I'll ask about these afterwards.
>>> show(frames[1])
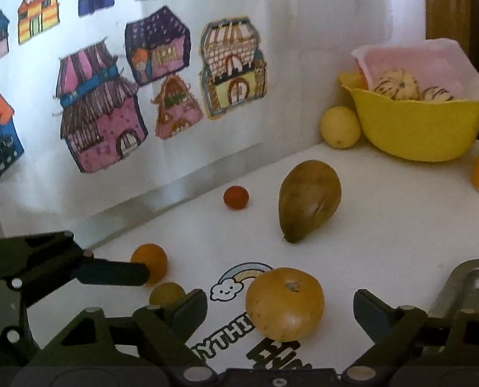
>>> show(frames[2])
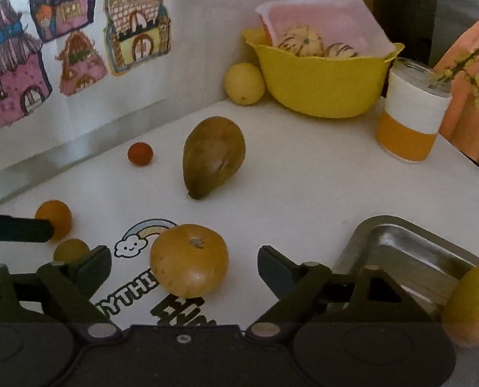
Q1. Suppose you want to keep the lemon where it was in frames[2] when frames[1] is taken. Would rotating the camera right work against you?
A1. no

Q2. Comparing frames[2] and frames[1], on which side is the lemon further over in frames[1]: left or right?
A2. right

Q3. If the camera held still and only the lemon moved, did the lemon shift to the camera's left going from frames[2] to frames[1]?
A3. no

